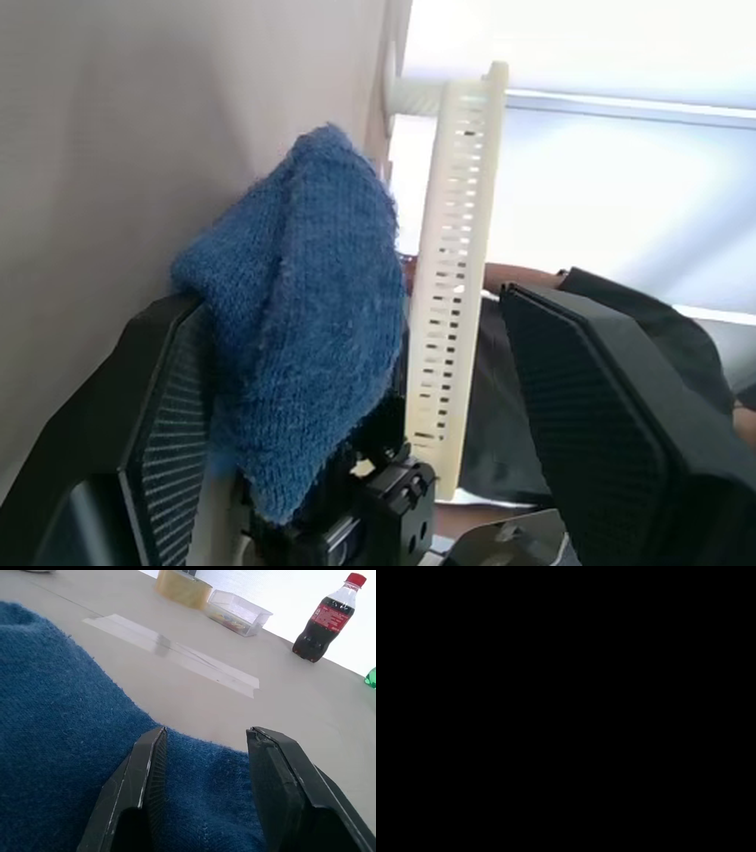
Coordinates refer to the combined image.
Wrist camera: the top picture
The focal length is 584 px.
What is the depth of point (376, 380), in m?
0.103
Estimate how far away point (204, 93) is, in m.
0.113
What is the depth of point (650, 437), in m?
0.062
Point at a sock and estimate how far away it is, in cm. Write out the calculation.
Position in the image: (297, 325)
Endpoints: (208, 228), (378, 402)
Span in pixels = √((378 - 208)² + (402 - 228)²) = 243 px
Actual span ≈ 4.4 cm
Distance = focal length × actual span / span in pixels = 584 × 4.4 / 243 = 10.6 cm
